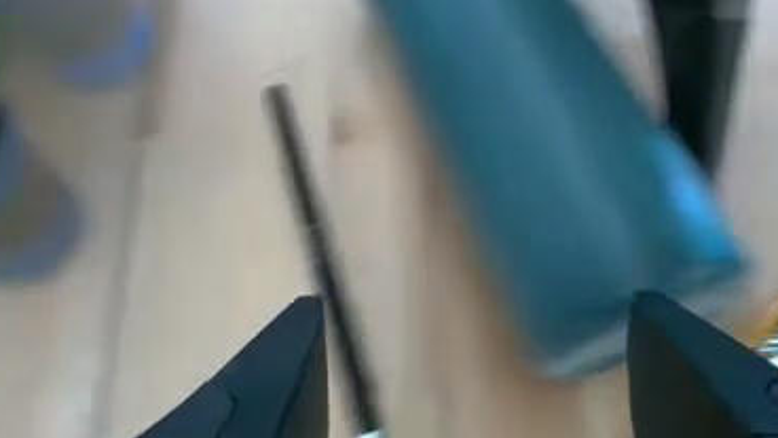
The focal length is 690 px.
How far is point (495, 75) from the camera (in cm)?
15.5
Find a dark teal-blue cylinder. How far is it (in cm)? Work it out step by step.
Location: (533, 147)
Edge pixels: (431, 143), (609, 56)
Span in pixels = sqrt((609 - 431)**2 + (143 - 56)**2) = 198 px
Physical span ~ 4.6 cm
Depth = focal length * physical span / span in pixels = 690 * 4.6 / 198 = 16.0 cm
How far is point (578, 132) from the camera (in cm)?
14.5
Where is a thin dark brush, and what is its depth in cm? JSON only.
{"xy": [307, 202], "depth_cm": 18.4}
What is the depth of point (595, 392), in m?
0.16
